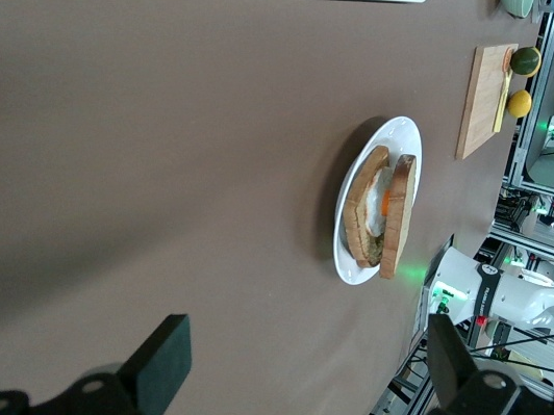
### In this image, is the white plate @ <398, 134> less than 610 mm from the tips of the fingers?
yes

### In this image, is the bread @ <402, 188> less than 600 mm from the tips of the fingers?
yes

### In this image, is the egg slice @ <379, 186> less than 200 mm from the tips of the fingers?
no

